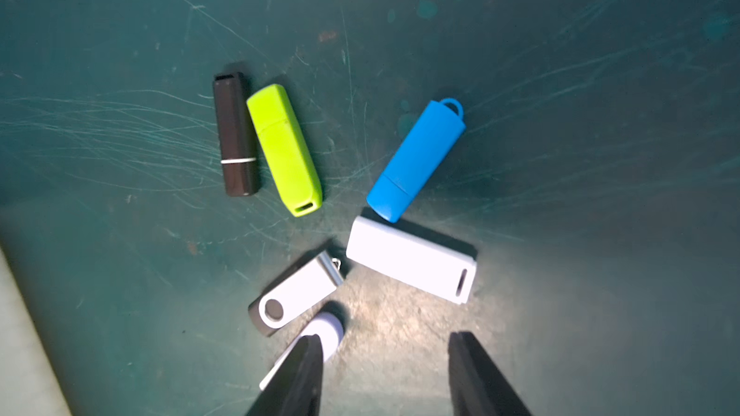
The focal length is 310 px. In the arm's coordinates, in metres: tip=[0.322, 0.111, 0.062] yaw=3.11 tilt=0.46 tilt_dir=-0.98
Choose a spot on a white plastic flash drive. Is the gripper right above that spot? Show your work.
White plastic flash drive: pixel (408, 258)
Where the gripper would land: (409, 290)
Gap right in the picture ≈ 0.000 m
Gap up in the picture ≈ 0.014 m
Picture right, in the arm's axes = (cos(yaw), sin(yaw)) = (cos(3.11), sin(3.11)) = (-1.000, 0.032)
Picture up, in the arm's axes = (-sin(yaw), cos(yaw)) = (-0.032, -1.000)
Move = gap right × picture right + gap up × picture up = 0.000 × (-1.000, 0.032) + 0.014 × (-0.032, -1.000) = (0.000, -0.014) m
New position = tip + move = (0.322, 0.111) + (0.000, -0.014) = (0.322, 0.097) m
Length of the move = √(0.000² + (-0.014)²) = 0.014 m
Lined up (within 0.02 m)? 0.014 < 0.02, so yes
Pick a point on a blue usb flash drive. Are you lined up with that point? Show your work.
Blue usb flash drive: pixel (439, 128)
Where the gripper would land: (409, 290)
Gap right in the picture ≈ 0.013 m
Gap up in the picture ≈ 0.068 m
Picture right, in the arm's axes = (cos(yaw), sin(yaw)) = (cos(3.11), sin(3.11)) = (-1.000, 0.032)
Picture up, in the arm's axes = (-sin(yaw), cos(yaw)) = (-0.032, -1.000)
Move = gap right × picture right + gap up × picture up = 0.013 × (-1.000, 0.032) + 0.068 × (-0.032, -1.000) = (-0.015, -0.068) m
New position = tip + move = (0.322, 0.111) + (-0.015, -0.068) = (0.307, 0.043) m
Length of the move = √((-0.015)² + (-0.068)²) = 0.070 m
Lined up (within 0.02 m)? 0.070 ≥ 0.02, so no
